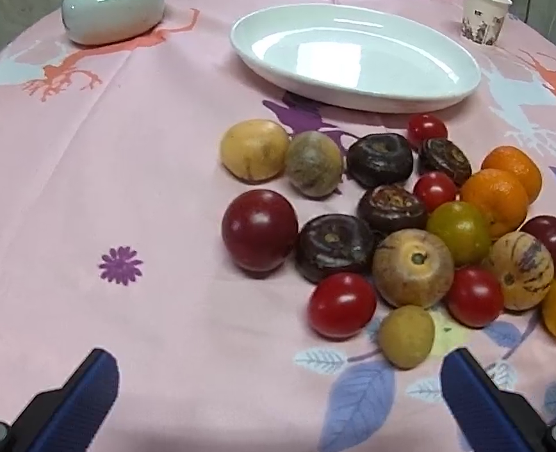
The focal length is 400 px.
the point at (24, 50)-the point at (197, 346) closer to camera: The point at (197, 346)
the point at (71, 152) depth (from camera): 268 mm
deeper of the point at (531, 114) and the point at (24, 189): The point at (531, 114)
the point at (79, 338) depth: 174 mm
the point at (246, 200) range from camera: 196 mm
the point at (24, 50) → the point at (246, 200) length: 447 mm
